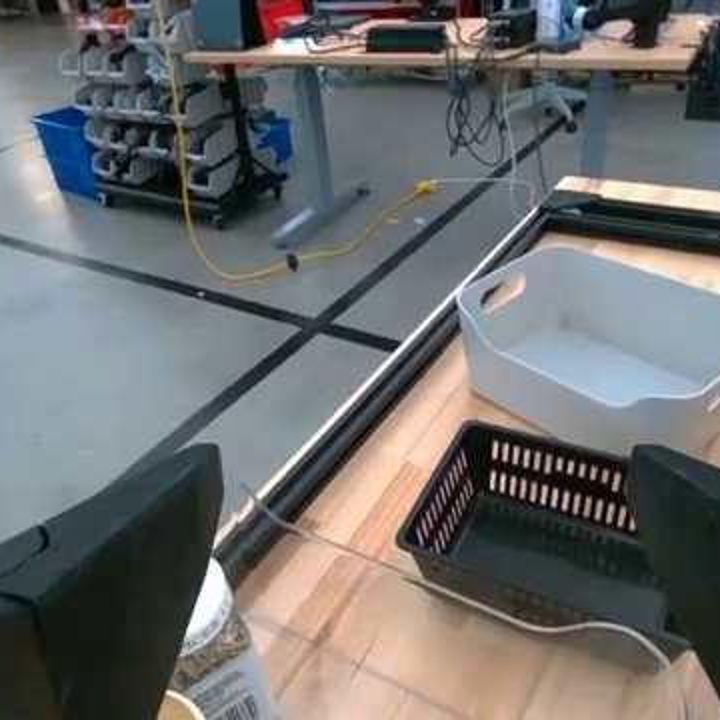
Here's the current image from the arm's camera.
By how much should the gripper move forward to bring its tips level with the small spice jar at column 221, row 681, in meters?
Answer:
Roughly 0.115 m.
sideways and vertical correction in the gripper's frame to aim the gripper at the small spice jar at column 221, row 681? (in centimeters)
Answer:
You'd move 7.5 cm to the left and 16.4 cm down.
